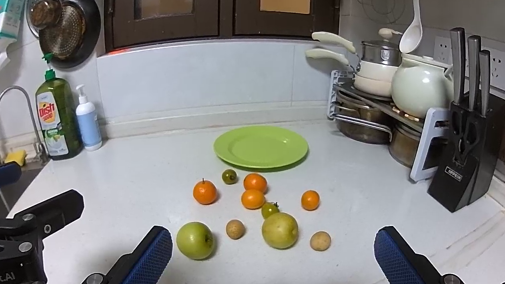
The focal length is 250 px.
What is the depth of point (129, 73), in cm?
59.1
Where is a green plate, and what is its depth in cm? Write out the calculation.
Location: (250, 147)
Edge pixels: (213, 147), (307, 147)
Size in pixels = 307 - 213 = 94 px
Physical size ≈ 22.0 cm
Depth = focal length · physical size / size in pixels = 250 · 22.0 / 94 = 58.5 cm
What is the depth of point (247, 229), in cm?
36.3
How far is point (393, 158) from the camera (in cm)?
58.8
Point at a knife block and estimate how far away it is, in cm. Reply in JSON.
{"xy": [461, 179], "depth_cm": 36.6}
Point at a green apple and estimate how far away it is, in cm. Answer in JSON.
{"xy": [195, 241], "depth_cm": 28.4}
